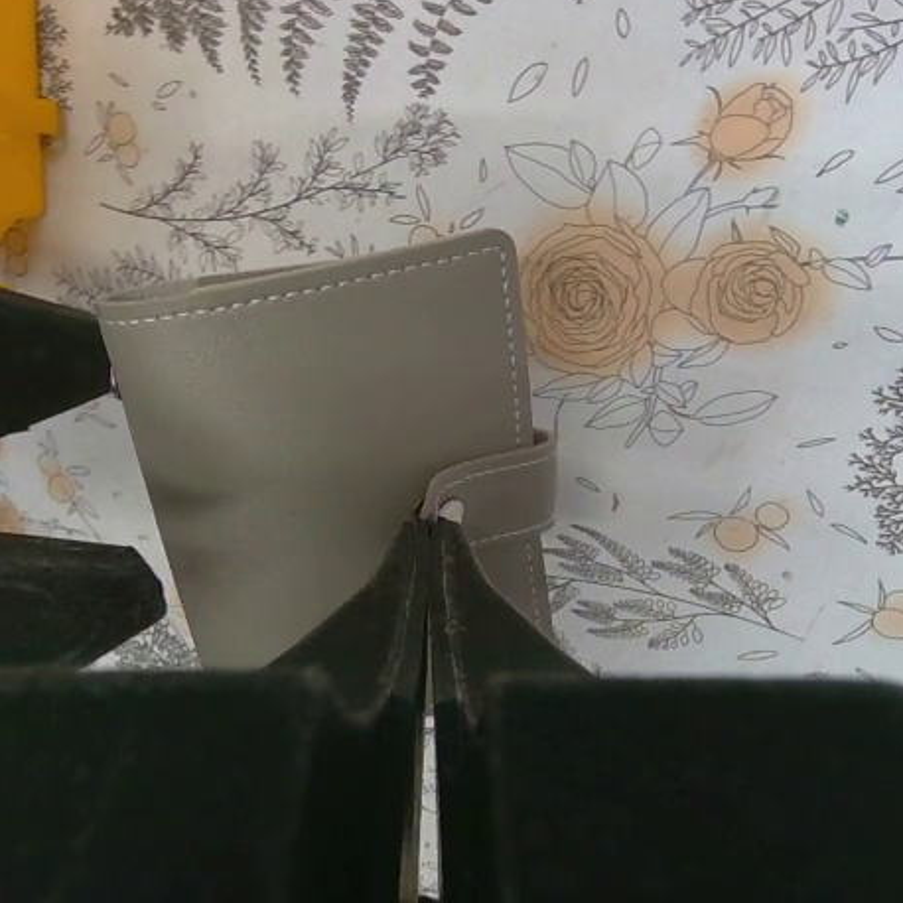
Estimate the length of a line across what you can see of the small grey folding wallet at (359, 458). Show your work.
Real span ≈ 7.4 cm
Endpoints: (150, 493), (533, 429)
Span in the image = √((533 − 150)² + (493 − 429)²) = 388 px
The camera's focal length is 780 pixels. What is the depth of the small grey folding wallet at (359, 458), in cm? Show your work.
Depth = focal length × real span / span in the image = 780 × 7.4 / 388 = 14.9 cm
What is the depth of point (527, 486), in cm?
15.6
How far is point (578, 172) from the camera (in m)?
0.20
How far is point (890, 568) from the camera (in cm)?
20.4
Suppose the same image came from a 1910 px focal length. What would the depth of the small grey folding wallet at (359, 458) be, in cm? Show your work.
Depth = focal length × real span / span in the image = 1910 × 7.4 / 388 = 36.4 cm
